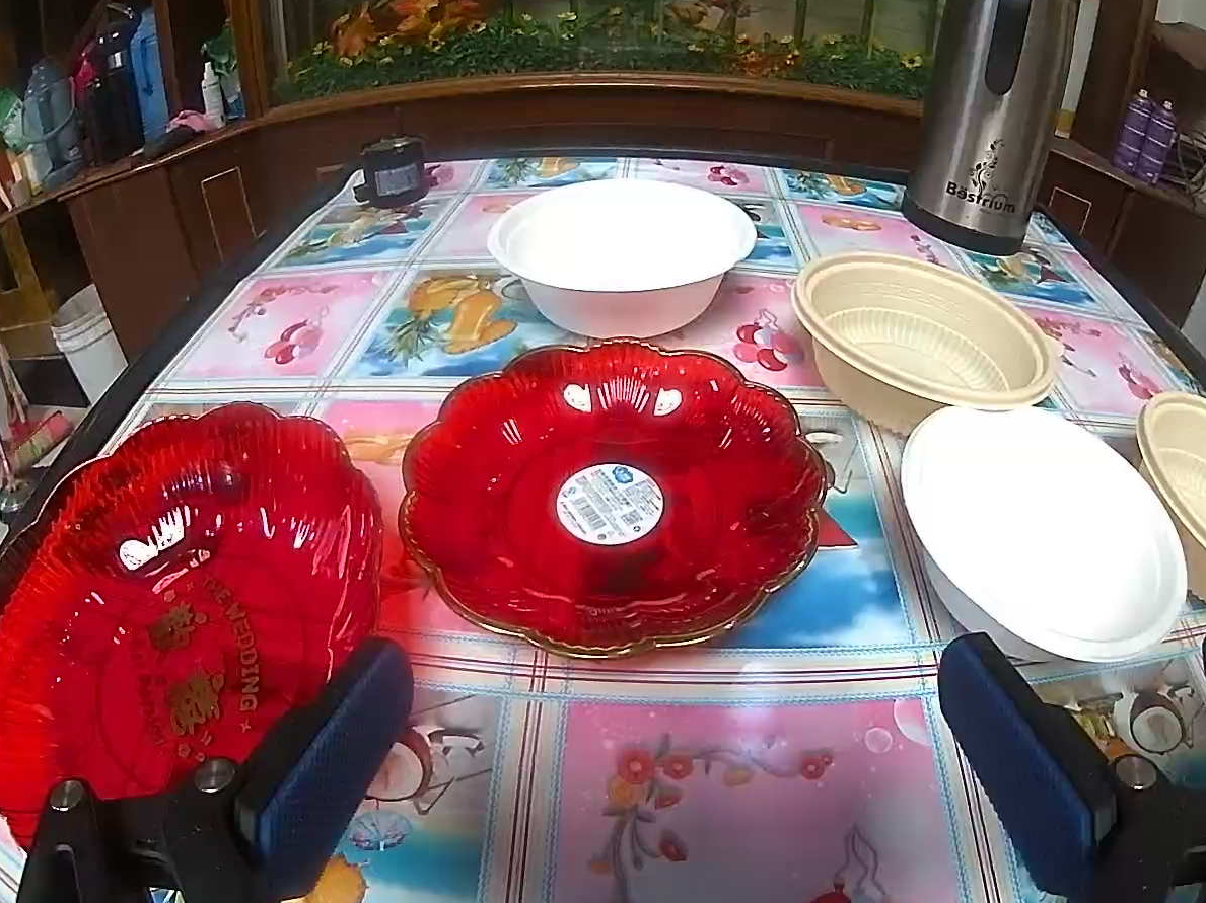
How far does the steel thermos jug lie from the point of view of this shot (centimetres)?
38.1 centimeters

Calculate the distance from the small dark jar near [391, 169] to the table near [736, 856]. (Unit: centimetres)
56.1 centimeters

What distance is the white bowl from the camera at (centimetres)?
25.8 centimeters

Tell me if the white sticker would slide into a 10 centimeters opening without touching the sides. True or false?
True

